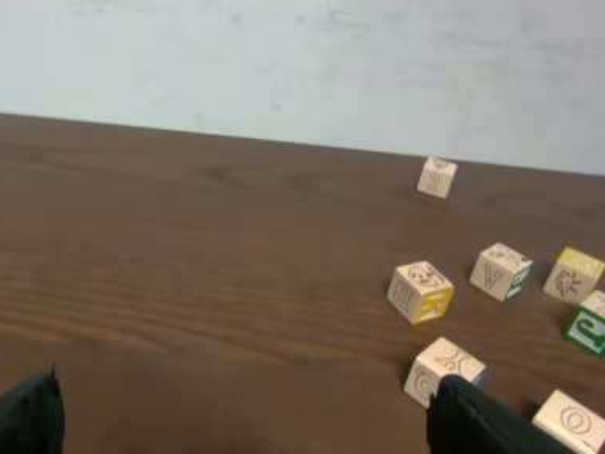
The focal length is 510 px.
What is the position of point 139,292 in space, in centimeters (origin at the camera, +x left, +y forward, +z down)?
(11.5, 35.2, 4.6)

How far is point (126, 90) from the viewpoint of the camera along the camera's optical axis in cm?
56.9

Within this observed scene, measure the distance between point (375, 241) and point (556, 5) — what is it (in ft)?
1.082

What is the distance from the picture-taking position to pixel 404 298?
1.225 feet

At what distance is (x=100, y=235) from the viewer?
400 millimetres

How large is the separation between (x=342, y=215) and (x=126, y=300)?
0.223 meters

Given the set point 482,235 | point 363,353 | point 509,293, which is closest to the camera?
point 363,353

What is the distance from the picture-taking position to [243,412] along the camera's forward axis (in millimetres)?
285

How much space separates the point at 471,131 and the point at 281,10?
26.5cm

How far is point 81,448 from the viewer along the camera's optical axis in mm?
248

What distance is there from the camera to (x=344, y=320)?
363 mm

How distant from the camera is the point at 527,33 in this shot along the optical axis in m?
0.569

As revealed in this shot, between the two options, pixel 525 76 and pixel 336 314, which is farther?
pixel 525 76

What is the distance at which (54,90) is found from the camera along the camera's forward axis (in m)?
0.563

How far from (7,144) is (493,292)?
487mm

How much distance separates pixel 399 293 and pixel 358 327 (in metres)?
0.041

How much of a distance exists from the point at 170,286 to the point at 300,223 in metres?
0.145

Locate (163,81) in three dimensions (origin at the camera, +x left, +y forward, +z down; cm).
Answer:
(15.9, 56.7, -16.6)

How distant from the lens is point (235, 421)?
27.9cm

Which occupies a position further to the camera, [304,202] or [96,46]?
[96,46]

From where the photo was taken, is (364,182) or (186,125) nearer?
(364,182)

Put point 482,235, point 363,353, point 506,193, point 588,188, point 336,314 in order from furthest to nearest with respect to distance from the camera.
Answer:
point 588,188 → point 506,193 → point 482,235 → point 336,314 → point 363,353

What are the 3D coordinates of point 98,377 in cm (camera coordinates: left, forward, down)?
(11.8, 28.6, 8.7)
